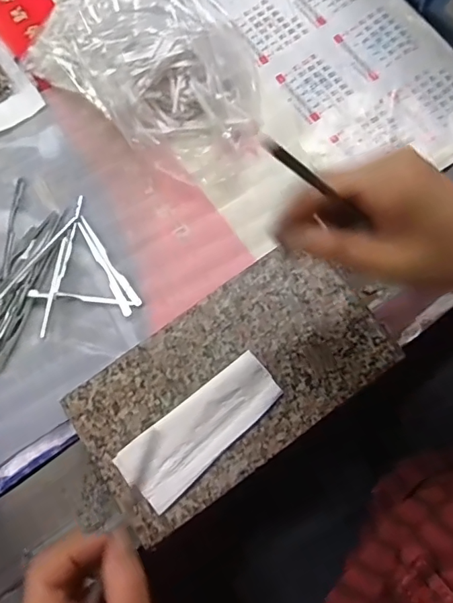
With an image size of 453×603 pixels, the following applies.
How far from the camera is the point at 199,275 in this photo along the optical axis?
420 mm

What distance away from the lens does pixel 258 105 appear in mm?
444

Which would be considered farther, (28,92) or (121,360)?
(28,92)

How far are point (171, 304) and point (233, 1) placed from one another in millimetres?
329

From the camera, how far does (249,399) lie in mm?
358

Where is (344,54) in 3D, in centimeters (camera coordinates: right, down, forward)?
(11.7, -24.5, 46.2)

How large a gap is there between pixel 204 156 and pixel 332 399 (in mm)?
252

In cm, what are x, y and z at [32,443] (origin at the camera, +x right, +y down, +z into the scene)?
(-16.9, 12.4, 40.5)

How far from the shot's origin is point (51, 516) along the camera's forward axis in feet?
1.312

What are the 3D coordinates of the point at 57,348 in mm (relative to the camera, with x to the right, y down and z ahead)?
(-151, 42, 416)

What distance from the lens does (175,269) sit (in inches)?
16.67

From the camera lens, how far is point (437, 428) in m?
0.480

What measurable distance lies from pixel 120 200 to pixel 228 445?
0.812ft

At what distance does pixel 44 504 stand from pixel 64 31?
0.418 meters

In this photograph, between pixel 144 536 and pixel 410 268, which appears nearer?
pixel 410 268

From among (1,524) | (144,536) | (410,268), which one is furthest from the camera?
(1,524)

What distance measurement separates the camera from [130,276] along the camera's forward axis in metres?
0.423

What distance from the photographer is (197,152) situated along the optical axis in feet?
1.455

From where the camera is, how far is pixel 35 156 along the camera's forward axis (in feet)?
1.504

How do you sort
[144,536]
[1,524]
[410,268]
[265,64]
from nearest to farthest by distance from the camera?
1. [410,268]
2. [144,536]
3. [1,524]
4. [265,64]

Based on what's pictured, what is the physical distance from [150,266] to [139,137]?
0.371 ft

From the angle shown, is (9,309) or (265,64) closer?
(9,309)

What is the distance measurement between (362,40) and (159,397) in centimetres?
39.8
